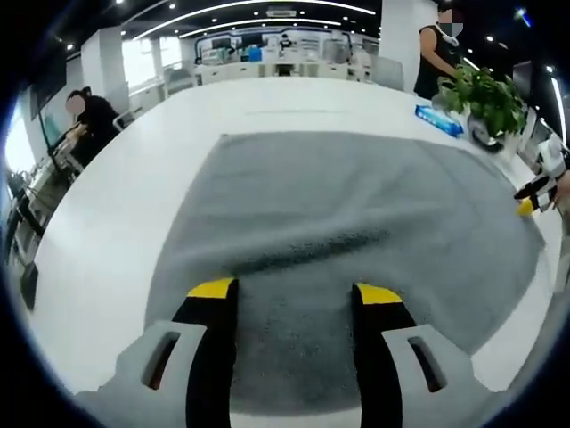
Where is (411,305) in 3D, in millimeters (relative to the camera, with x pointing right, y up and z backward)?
(87, -73, -105)

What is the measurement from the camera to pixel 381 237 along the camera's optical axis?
14.3 centimetres

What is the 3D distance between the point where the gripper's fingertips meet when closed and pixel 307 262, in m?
0.017

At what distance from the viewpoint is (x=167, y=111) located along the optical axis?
0.471 m

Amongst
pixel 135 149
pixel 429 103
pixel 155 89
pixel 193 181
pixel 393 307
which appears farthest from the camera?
pixel 155 89

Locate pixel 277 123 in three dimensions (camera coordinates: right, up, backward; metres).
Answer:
(-0.028, 0.149, -0.318)

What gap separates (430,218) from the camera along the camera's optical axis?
0.522 ft

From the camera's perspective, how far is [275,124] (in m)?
0.316

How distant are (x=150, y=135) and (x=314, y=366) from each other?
505mm

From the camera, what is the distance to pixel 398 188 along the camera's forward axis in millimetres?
188

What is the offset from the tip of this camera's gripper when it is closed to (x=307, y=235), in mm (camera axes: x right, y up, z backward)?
(14, 28, -19)

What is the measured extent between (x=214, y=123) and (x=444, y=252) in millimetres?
421

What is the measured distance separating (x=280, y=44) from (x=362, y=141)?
6083mm

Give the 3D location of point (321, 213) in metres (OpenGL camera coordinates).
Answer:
(0.025, -0.006, -0.161)

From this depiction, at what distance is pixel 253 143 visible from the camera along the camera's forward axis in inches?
10.23

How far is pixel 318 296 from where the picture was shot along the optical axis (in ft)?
0.365

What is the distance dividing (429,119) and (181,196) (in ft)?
2.130

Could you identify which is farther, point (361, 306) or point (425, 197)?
point (425, 197)

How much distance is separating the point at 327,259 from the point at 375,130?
0.295m

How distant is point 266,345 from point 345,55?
3626 millimetres

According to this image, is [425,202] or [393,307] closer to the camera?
[393,307]

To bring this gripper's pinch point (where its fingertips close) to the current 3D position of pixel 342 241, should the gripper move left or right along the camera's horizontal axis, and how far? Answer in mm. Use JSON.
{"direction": "right", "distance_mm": 40}

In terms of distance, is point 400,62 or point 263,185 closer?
point 263,185

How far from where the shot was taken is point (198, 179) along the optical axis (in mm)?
204

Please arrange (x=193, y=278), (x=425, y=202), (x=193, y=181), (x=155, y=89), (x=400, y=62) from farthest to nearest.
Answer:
(x=155, y=89), (x=400, y=62), (x=193, y=181), (x=425, y=202), (x=193, y=278)

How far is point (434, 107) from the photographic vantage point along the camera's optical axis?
2.022 ft

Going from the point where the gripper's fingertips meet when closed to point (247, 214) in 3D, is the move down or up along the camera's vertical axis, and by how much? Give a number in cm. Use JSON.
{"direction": "up", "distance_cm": 4.3}
